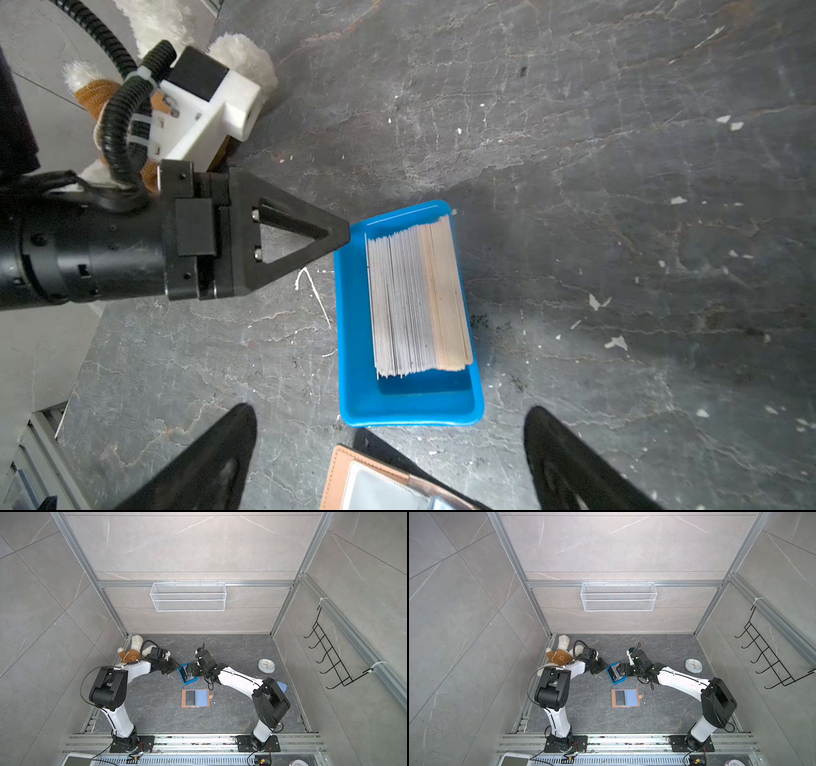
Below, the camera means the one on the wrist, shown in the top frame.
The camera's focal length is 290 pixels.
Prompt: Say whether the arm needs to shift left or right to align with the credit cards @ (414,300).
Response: Right

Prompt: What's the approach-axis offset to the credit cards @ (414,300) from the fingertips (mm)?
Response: About 88 millimeters

